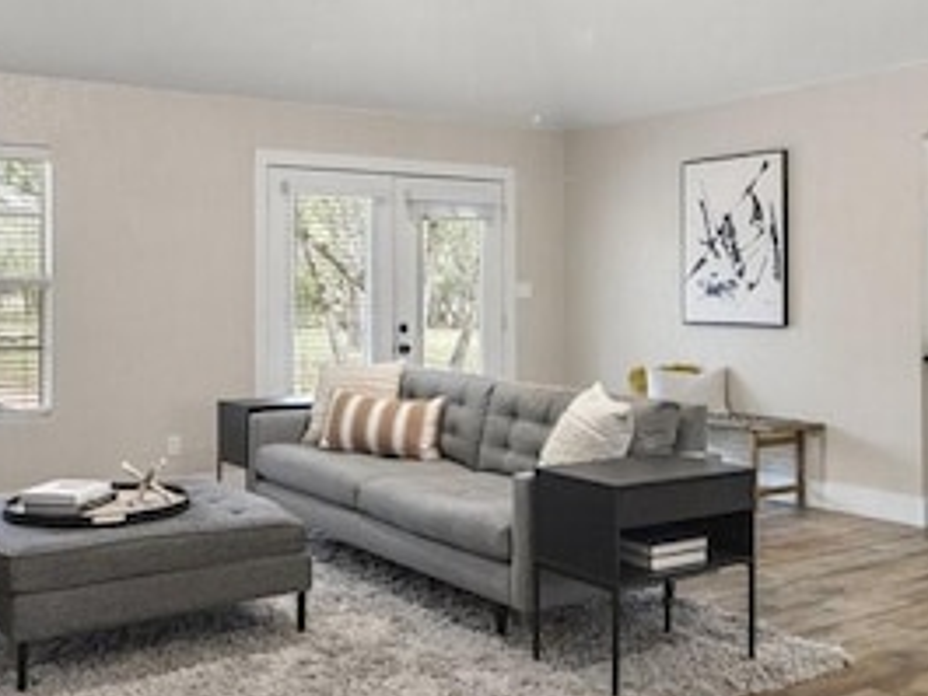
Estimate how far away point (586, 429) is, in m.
3.877
